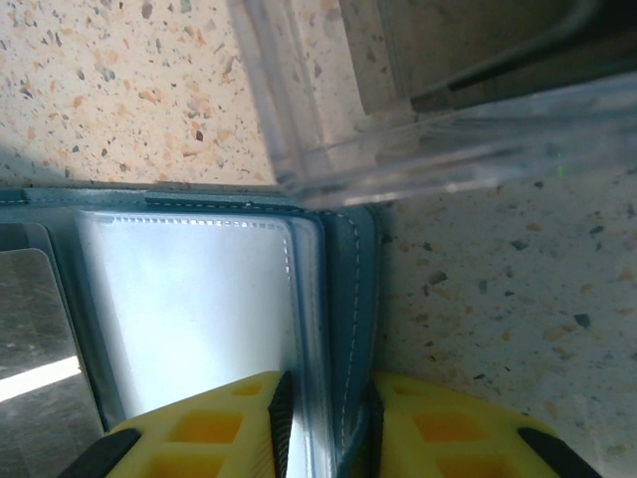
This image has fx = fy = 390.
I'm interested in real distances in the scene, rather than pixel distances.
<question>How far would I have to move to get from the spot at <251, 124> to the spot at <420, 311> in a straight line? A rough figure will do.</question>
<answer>My estimate is 2 inches.</answer>
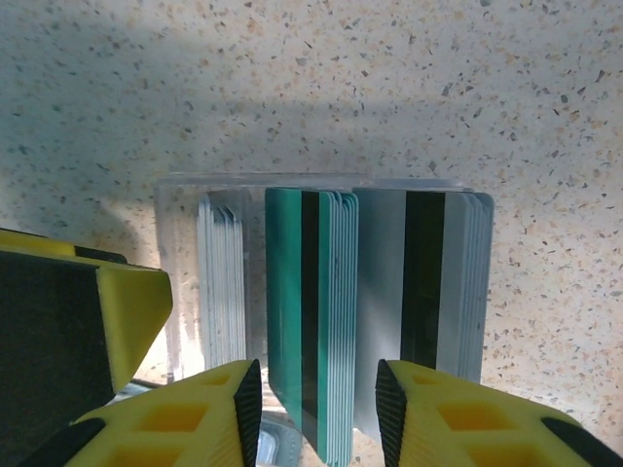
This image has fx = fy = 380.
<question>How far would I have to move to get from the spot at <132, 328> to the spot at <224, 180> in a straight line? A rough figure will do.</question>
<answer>My estimate is 3 inches.</answer>
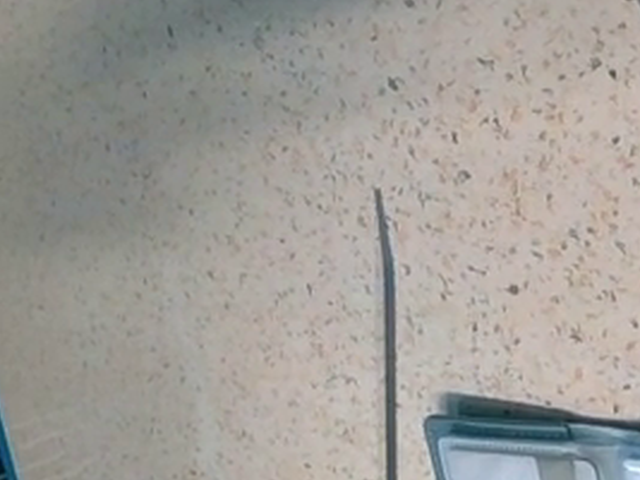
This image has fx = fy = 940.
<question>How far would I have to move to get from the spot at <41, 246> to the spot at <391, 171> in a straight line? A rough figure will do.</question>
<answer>My estimate is 13 inches.</answer>
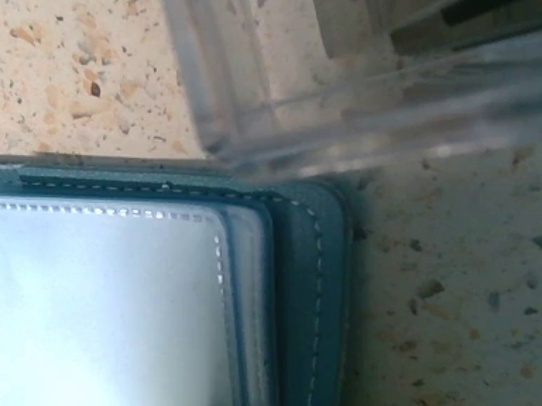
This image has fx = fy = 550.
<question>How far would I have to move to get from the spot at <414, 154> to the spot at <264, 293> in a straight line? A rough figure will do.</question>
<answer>My estimate is 1 inch.</answer>
